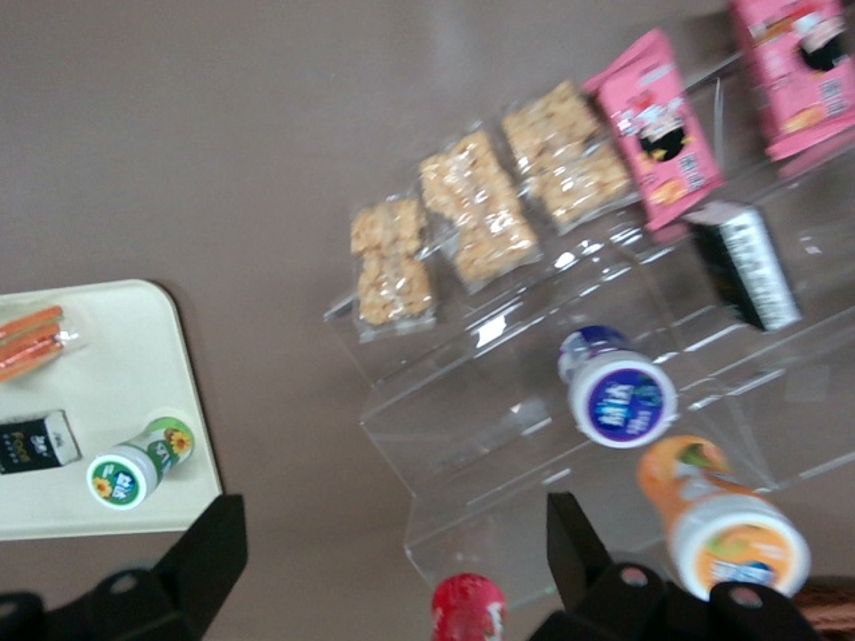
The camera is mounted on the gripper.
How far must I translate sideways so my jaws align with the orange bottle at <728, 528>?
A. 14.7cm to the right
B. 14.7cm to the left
A
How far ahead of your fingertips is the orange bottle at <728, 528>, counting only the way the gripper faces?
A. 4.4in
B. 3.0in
B
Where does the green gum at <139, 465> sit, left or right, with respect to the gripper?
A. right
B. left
B
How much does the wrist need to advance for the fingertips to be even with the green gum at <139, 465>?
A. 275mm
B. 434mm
A
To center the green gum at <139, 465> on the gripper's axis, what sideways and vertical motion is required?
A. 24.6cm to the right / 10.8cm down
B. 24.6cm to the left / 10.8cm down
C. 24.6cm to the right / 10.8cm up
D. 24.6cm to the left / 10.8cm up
B
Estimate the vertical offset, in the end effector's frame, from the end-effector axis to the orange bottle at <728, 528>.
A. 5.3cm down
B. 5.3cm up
A
